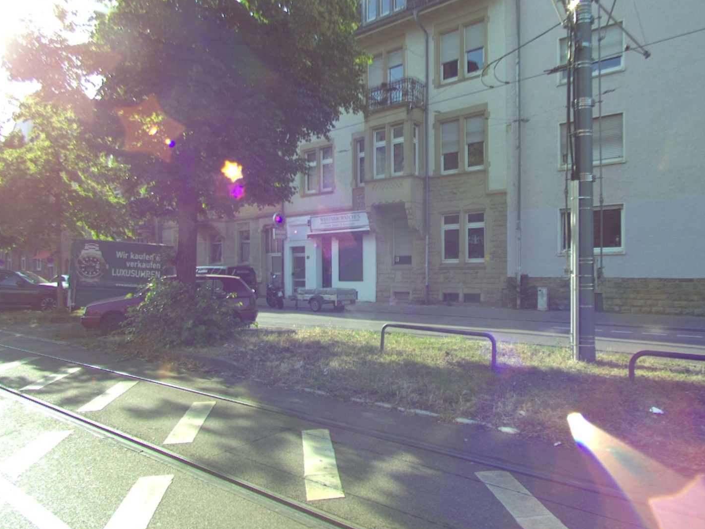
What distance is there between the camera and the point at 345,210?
23028 mm

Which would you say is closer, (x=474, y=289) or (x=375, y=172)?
(x=474, y=289)

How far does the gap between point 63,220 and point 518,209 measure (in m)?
16.1

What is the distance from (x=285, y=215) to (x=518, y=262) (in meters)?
12.4

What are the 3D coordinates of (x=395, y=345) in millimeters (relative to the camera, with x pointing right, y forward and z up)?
(740, 8323, -1339)

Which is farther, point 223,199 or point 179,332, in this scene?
point 223,199

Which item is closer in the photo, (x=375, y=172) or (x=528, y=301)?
(x=528, y=301)

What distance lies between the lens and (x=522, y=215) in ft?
58.6

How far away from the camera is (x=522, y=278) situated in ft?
58.3

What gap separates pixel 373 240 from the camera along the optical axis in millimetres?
21937

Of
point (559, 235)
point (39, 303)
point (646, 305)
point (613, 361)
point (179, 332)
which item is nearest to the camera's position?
point (613, 361)

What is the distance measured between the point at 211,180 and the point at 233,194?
0.94 metres

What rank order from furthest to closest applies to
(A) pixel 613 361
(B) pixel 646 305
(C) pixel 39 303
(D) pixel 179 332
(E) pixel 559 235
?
(C) pixel 39 303
(E) pixel 559 235
(B) pixel 646 305
(D) pixel 179 332
(A) pixel 613 361

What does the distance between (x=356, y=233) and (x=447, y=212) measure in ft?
14.2

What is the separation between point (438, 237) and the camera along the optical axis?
2005 centimetres

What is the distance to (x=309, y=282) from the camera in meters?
24.5

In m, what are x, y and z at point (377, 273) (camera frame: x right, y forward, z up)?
(1.10, 21.84, -0.39)

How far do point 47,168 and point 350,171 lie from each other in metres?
12.0

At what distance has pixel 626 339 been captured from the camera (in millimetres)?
10419

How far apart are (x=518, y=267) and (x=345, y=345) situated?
1105cm

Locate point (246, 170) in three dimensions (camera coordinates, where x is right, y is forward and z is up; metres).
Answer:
(-2.28, 10.69, 1.97)

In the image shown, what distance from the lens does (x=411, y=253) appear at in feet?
68.8

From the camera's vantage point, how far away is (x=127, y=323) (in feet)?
36.5
